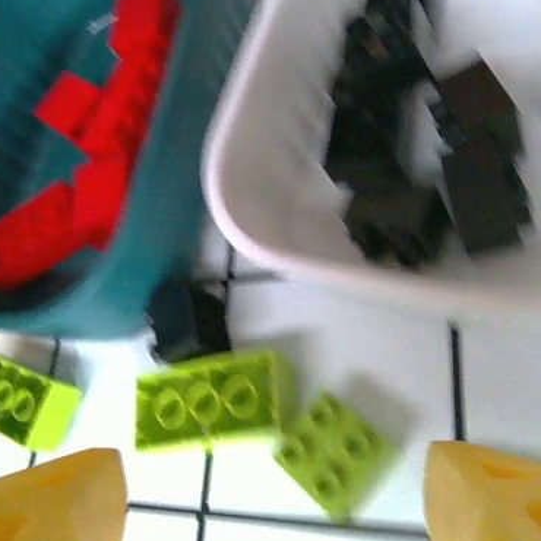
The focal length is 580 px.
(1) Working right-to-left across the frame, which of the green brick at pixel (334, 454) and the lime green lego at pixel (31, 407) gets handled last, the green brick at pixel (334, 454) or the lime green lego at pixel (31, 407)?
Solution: the lime green lego
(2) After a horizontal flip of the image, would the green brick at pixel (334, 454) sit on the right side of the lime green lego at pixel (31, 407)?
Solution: no
